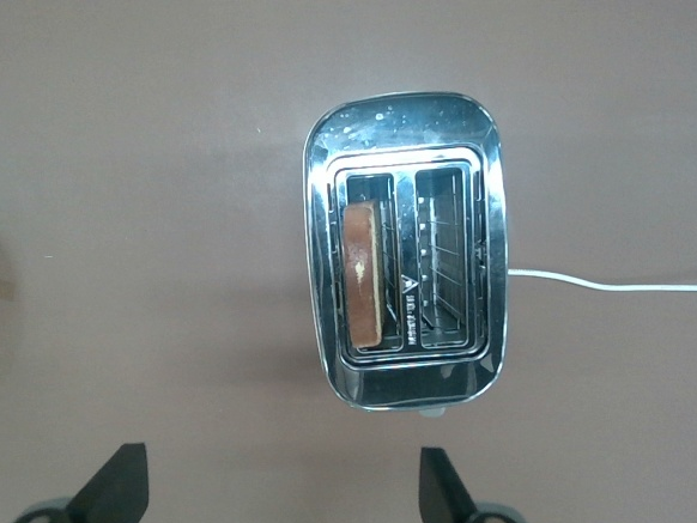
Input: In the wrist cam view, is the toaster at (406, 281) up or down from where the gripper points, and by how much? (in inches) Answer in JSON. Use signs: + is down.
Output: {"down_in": -1.6}
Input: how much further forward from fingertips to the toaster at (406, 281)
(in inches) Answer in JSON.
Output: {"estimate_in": 8.1}
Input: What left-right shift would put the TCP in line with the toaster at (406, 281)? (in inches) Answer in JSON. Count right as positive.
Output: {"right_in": 3.2}
